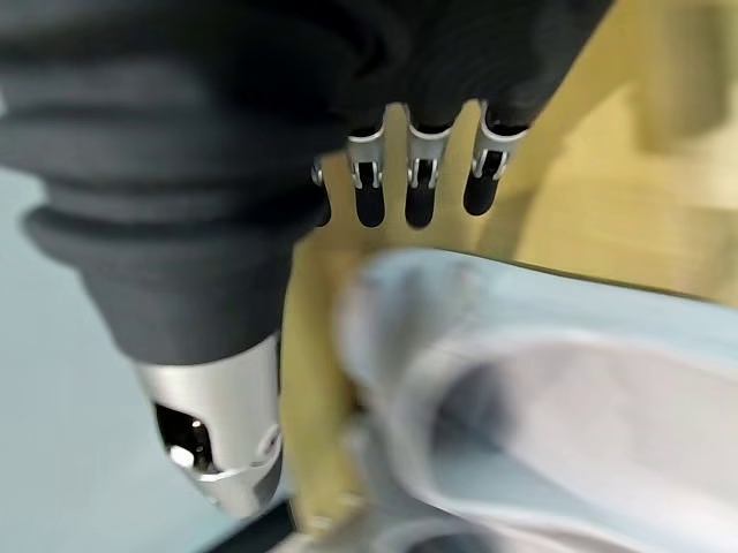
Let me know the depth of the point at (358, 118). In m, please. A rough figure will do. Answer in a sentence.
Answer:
The point at (358, 118) has a depth from the camera of 0.08 metres.
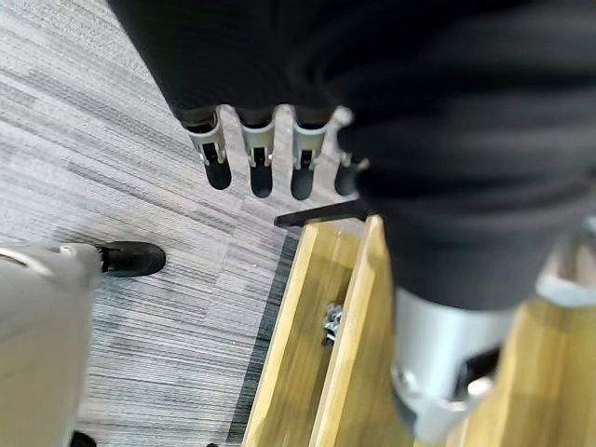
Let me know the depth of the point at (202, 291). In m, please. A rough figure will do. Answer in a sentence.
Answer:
The point at (202, 291) has a depth from the camera of 0.64 metres.
